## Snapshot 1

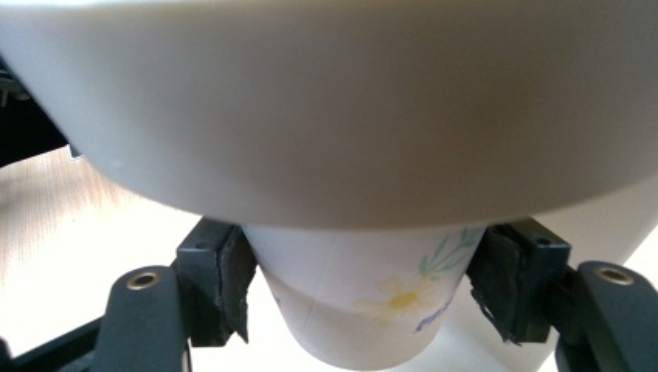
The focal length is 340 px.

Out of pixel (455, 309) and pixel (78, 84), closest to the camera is pixel (78, 84).
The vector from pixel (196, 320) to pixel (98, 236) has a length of 10 in.
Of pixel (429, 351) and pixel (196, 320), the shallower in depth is pixel (196, 320).
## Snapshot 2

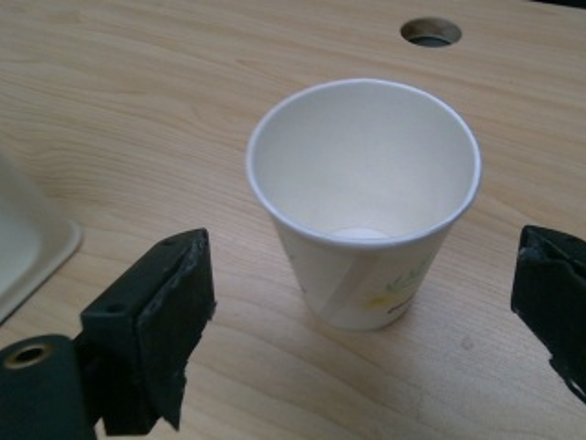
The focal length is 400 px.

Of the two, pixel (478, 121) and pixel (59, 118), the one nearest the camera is pixel (478, 121).
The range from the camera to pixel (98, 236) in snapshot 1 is 10 in.
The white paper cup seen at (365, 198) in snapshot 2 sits 6 in from the camera.
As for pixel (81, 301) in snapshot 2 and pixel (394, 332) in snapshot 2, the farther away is pixel (81, 301) in snapshot 2.
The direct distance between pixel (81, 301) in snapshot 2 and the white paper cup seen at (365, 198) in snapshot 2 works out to 5 in.
